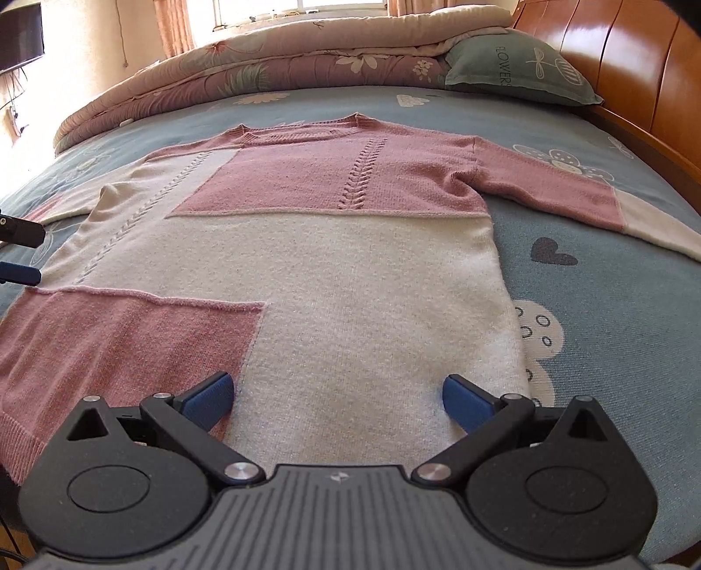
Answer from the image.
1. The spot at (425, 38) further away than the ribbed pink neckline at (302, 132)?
Yes.
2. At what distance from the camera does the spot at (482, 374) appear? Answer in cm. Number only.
14.5
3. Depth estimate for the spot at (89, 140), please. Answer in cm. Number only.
87.9
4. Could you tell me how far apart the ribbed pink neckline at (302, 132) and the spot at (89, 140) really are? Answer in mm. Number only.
1100
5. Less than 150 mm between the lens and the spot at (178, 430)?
Yes.
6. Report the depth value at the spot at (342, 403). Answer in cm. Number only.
14.3
